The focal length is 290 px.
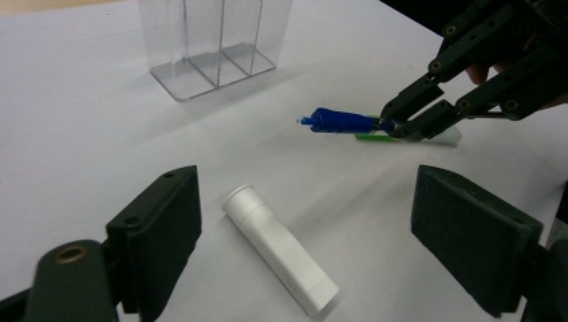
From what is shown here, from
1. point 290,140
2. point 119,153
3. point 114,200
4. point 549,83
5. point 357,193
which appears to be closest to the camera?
point 549,83

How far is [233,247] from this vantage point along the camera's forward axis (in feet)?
0.630

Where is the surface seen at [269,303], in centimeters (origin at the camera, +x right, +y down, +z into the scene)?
(-0.8, 8.6, 17.5)

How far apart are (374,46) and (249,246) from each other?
0.359 metres

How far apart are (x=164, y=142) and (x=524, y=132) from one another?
0.427 meters

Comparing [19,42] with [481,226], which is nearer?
[481,226]

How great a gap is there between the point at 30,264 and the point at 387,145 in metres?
0.288

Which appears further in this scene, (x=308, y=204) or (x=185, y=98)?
(x=185, y=98)

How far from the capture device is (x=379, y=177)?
0.261 meters

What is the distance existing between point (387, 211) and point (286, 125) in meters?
0.119

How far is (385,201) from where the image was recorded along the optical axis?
24.4 centimetres

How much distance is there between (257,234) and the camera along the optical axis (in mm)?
180

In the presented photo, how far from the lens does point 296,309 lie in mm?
176

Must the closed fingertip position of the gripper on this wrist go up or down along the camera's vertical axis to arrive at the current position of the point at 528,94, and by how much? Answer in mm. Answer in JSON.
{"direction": "up", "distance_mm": 41}

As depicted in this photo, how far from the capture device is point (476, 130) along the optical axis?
0.345 meters

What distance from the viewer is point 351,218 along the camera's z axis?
0.745 ft

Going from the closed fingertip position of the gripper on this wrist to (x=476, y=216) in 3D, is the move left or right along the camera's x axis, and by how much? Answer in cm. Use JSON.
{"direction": "right", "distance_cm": 3.6}

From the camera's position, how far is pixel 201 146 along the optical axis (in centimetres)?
23.9

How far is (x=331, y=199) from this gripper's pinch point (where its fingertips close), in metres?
0.127

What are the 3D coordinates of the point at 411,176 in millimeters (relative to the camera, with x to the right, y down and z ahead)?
(121, 15, 271)

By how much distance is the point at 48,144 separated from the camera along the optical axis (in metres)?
0.210

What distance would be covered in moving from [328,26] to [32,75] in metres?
0.363

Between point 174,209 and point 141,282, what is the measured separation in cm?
1.9

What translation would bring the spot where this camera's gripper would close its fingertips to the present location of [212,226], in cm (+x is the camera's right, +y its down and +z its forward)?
(-5.9, 3.8, 8.6)

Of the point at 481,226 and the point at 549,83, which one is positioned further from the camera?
the point at 549,83

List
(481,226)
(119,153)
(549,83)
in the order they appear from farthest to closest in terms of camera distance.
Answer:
(119,153)
(549,83)
(481,226)

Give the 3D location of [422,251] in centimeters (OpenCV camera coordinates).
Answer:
(10.8, 7.0, 22.1)
